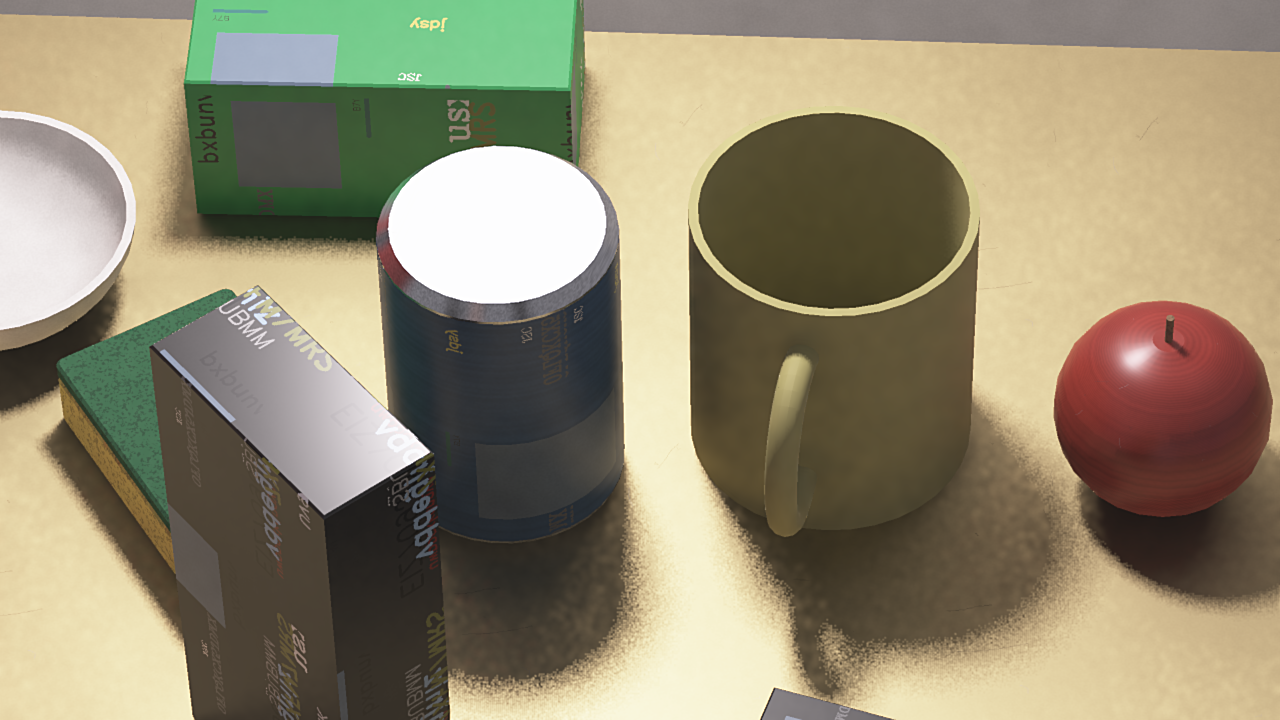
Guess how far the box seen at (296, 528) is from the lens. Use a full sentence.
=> The photo places the box seen at (296, 528) at a depth of 1.55 m.
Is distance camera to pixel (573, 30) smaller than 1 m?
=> No
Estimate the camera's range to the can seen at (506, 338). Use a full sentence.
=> The camera is separated from the can seen at (506, 338) by 1.67 m.
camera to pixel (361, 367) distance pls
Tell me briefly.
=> Pixel (361, 367) has a depth from the camera of 1.80 m.
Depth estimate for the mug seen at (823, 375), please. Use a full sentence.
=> The estimated depth of the mug seen at (823, 375) from the camera is 1.69 m.
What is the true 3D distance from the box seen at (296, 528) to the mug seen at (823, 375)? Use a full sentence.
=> Measured point to point, the box seen at (296, 528) and the mug seen at (823, 375) are 0.21 m apart.
